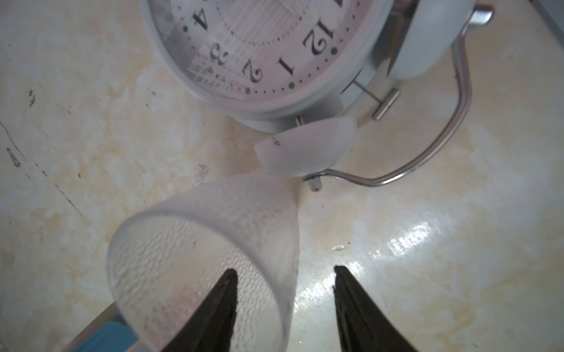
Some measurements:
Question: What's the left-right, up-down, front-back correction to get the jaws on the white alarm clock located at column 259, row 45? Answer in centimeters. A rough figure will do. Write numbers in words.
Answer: Left: one centimetre, up: ten centimetres and forward: three centimetres

